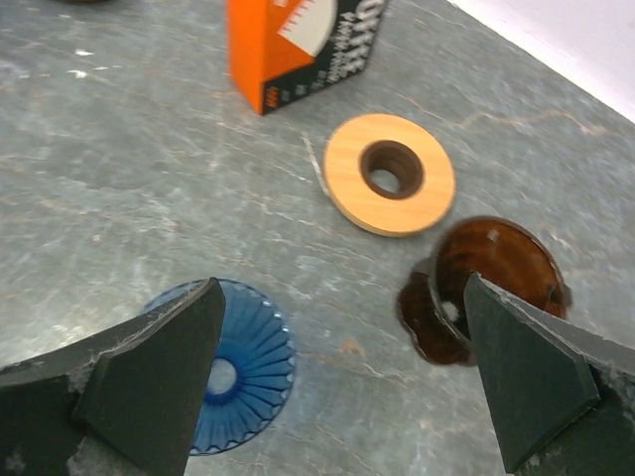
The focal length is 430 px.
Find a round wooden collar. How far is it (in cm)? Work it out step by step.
Position in the image: (377, 143)
Edges: (324, 175), (453, 175)
Size in the image = 453 - 324 = 129 px
Actual size ≈ 12.0 cm
Depth = focal length * actual size / size in the image = 430 * 12.0 / 129 = 40.0 cm
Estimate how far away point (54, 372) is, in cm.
7.1
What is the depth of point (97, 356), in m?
0.08
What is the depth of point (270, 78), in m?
0.36
